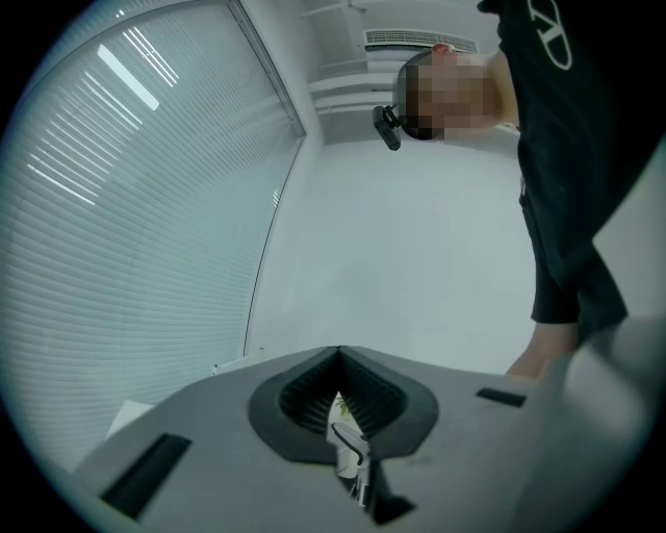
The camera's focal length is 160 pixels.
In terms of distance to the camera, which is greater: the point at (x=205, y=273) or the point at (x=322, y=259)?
the point at (x=322, y=259)
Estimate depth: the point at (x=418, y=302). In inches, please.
around 32.6 inches
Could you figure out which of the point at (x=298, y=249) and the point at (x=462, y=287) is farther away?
the point at (x=298, y=249)
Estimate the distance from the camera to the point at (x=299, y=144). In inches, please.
around 40.2 inches
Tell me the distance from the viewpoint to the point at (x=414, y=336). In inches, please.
around 30.8 inches
